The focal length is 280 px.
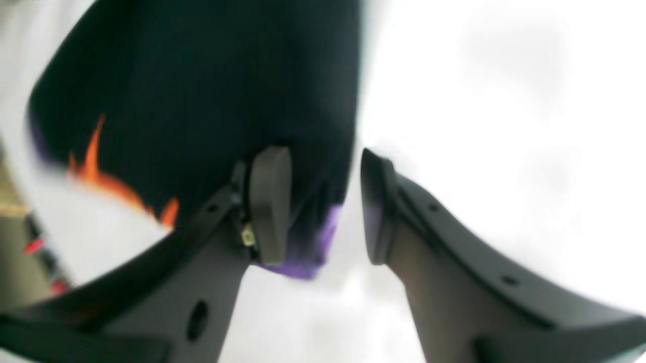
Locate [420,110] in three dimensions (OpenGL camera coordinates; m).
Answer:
(0.056, 0.042, -0.160)

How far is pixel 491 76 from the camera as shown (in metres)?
0.15

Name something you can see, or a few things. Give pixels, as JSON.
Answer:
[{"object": "T-shirt", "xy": [202, 100]}]

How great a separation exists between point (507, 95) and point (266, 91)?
13.7cm

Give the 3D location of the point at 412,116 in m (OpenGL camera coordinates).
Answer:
(0.052, 0.038, -0.161)

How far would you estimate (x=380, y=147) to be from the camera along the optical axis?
0.17 m

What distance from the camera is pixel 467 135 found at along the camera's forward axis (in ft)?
0.50

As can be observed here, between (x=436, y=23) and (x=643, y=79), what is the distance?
4.04 inches

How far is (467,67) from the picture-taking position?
0.503 ft

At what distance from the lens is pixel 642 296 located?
0.418ft

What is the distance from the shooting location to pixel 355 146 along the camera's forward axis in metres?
0.17

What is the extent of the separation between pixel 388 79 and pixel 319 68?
0.141 ft

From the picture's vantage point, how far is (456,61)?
0.509 ft

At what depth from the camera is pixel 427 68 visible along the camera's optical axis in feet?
0.52
